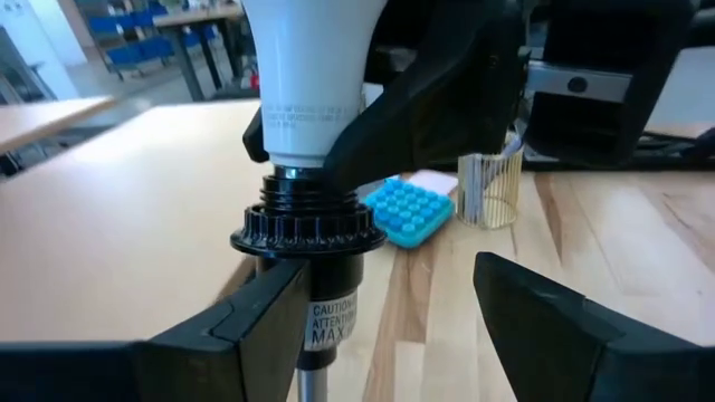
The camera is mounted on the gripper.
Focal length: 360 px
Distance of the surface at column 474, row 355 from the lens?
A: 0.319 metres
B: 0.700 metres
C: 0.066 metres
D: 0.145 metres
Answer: A
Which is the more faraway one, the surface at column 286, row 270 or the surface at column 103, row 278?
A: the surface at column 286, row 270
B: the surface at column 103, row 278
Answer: B
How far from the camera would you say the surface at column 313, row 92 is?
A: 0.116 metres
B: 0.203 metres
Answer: A
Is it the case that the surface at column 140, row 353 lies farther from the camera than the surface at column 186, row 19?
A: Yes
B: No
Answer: B
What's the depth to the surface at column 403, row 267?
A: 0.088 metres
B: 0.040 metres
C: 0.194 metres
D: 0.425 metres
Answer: D
